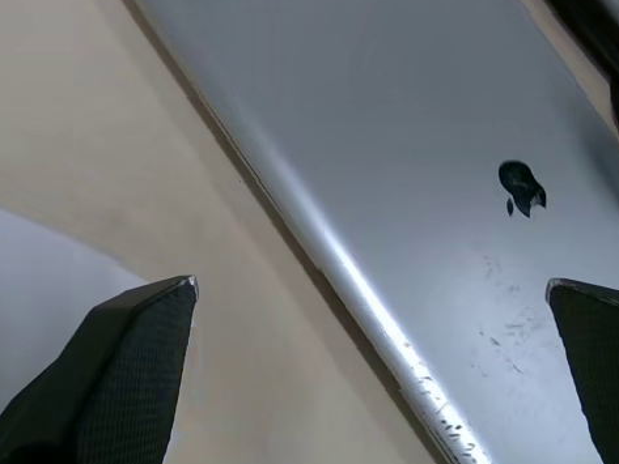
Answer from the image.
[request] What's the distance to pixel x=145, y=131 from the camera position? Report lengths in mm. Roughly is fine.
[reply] 178 millimetres
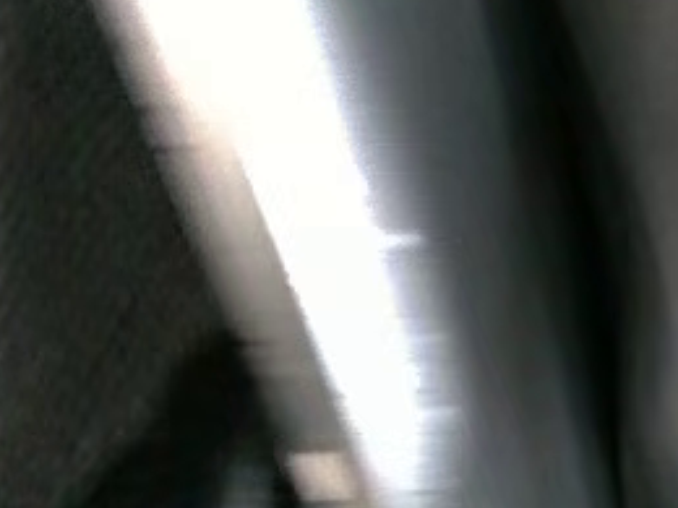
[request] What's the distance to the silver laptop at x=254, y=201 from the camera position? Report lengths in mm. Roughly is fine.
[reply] 73 millimetres
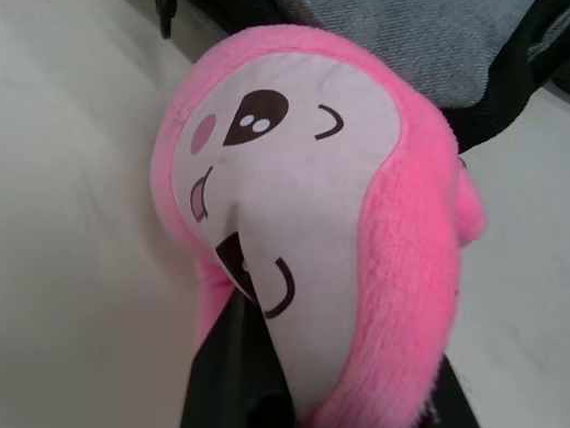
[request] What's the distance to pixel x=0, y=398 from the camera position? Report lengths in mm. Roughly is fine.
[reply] 97 millimetres
